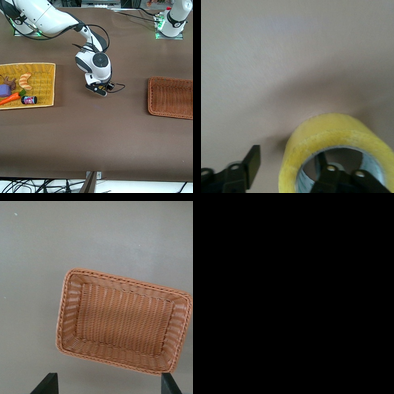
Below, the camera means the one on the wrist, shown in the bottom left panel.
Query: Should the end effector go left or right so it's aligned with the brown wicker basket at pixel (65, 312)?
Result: left
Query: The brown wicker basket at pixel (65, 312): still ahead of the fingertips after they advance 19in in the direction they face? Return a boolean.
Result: False
